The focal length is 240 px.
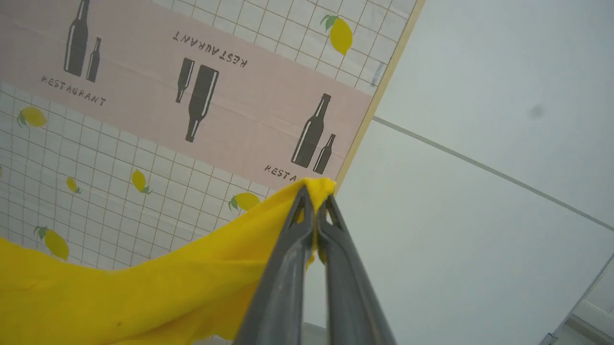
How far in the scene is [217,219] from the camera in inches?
24.72

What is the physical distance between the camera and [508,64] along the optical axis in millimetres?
670

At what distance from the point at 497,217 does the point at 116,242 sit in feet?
3.933

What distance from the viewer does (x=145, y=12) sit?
0.510 meters

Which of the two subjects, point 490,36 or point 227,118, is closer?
point 227,118

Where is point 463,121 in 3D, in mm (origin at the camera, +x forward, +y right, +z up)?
(717, 476, 153)

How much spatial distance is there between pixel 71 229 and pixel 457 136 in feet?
3.827

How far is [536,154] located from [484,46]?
39.1 cm

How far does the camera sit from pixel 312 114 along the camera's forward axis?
564 mm

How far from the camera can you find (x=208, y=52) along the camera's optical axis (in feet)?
1.741

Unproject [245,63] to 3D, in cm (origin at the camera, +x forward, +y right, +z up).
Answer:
(53.7, -14.1, 24.7)

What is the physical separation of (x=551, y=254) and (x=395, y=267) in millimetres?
578

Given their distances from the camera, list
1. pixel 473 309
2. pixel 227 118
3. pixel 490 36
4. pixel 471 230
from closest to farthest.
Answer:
pixel 227 118
pixel 490 36
pixel 471 230
pixel 473 309

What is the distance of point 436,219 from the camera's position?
2.640ft

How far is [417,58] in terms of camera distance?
668mm

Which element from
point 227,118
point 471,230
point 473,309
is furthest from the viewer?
point 473,309

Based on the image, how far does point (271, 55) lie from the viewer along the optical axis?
53.3 centimetres

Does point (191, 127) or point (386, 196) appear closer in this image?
point (191, 127)

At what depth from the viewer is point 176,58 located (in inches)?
21.00

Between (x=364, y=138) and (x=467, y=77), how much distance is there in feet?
1.126

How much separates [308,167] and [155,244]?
0.476 metres

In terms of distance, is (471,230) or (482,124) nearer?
(482,124)

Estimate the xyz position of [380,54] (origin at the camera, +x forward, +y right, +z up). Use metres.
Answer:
(0.532, 0.166, 0.266)
